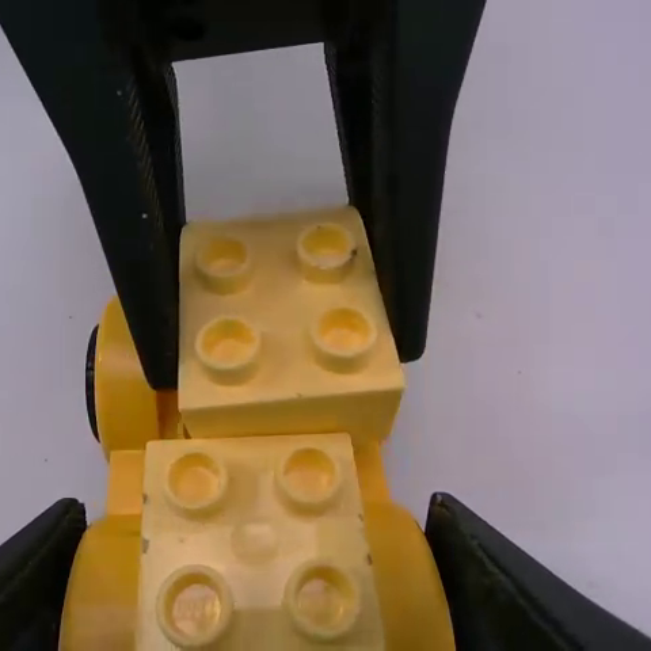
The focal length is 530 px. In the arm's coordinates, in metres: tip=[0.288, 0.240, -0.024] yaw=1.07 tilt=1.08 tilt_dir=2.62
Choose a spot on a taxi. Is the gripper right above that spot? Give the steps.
Taxi: pixel (404, 590)
Spot straight below the gripper: (253, 526)
Gap right in the image: about 0.021 m
Gap up in the image: about -0.014 m
Image right, in the arm's axes = (cos(yaw), sin(yaw)) = (cos(1.07), sin(1.07)) = (0.480, 0.877)
Image up, in the arm's axes = (-sin(yaw), cos(yaw)) = (-0.877, 0.480)
Move = gap right * image right + gap up * image up = 0.021 * (0.480, 0.877) + (-0.014) * (-0.877, 0.480) = (0.022, 0.012) m
Goal = tip + move = (0.288, 0.240) + (0.022, 0.012) = (0.310, 0.252) m
Distance to move = sqrt(0.022^2 + 0.012^2) = 0.025 m
Lined up (within 0.02 m)? 0.025 >= 0.02, so no
